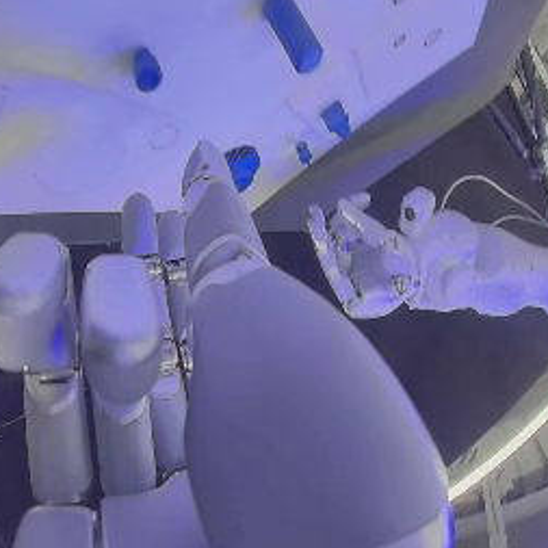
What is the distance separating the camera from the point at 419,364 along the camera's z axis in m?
0.97

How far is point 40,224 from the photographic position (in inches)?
7.68

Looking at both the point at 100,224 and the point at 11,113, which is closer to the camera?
the point at 11,113

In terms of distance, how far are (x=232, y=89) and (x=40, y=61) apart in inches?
5.10

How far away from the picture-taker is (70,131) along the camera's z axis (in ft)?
0.47

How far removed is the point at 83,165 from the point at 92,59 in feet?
0.26

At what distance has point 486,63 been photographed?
1.230 ft

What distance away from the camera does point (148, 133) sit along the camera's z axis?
18.8 centimetres

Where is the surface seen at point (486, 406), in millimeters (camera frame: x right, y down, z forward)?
(829, 397, 930)

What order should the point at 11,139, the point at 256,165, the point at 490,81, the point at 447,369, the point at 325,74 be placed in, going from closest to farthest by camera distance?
the point at 11,139
the point at 325,74
the point at 256,165
the point at 490,81
the point at 447,369

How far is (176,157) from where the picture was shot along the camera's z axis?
232mm

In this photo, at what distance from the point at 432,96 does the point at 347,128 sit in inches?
8.59

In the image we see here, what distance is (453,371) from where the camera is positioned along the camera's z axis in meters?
0.94

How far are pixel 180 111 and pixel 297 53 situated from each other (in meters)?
0.10

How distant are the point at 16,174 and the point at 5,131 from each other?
0.04 meters

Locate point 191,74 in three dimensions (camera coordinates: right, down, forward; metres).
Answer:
(-0.049, -0.100, 0.163)

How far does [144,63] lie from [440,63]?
1.163 feet

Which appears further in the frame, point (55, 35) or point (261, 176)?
point (261, 176)

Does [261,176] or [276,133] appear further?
[261,176]

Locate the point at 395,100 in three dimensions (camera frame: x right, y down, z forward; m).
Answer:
(0.163, -0.185, 0.351)

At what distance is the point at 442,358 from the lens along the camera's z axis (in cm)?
95.2

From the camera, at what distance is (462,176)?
672mm

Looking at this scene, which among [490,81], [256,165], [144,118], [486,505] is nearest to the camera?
[144,118]
